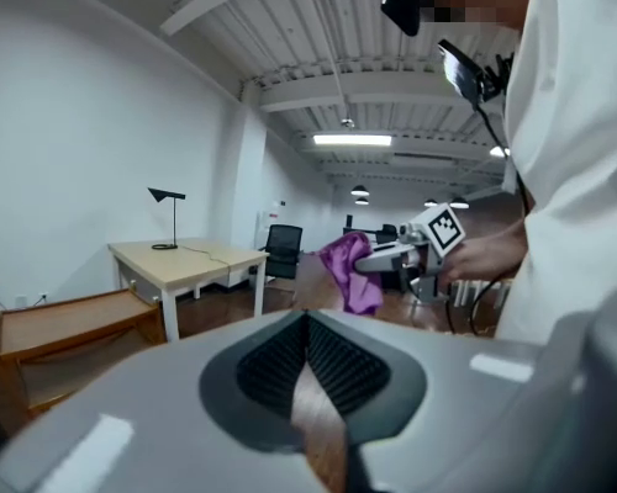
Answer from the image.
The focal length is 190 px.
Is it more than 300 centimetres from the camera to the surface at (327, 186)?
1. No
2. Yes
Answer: 2
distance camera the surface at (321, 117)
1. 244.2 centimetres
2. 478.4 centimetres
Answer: 1
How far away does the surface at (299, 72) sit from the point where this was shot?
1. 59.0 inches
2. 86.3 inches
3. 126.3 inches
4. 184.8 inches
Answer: 1
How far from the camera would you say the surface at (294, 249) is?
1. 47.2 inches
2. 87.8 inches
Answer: 2
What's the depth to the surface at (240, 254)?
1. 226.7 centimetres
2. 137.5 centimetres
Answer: 2
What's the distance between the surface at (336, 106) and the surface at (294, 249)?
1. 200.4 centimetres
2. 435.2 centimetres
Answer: 1
